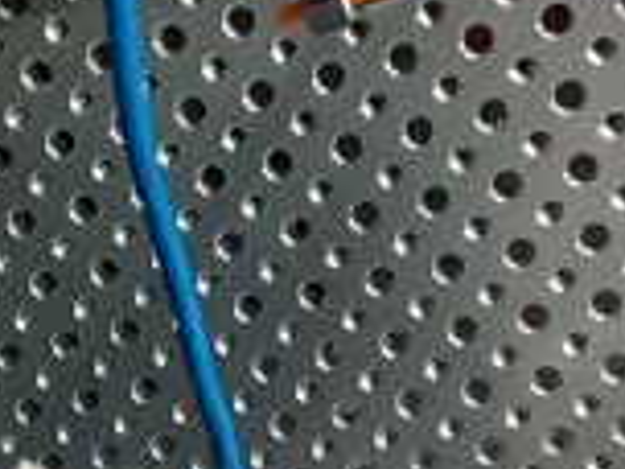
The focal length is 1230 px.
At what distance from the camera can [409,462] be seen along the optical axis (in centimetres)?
37.7

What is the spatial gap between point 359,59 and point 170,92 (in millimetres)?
53

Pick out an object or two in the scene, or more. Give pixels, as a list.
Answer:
- blue cable [166,211]

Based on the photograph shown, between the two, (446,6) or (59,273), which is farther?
(59,273)

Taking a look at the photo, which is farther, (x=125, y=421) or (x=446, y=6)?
(x=125, y=421)

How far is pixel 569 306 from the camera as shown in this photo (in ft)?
1.163

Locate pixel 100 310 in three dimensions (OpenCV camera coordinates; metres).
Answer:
(-0.064, 0.023, 0.372)

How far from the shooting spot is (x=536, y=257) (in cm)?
35.1

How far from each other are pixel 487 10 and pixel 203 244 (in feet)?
0.335

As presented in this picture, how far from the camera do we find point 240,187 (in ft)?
1.164

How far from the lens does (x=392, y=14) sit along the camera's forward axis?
0.335 meters

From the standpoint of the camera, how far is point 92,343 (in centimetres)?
37.6

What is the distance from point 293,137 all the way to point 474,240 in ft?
0.191

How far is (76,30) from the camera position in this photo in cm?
34.6

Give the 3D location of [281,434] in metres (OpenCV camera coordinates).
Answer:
(-0.009, 0.062, 0.380)

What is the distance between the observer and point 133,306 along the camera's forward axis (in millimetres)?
370

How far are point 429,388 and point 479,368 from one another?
0.016 m

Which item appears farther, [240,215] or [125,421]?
[125,421]
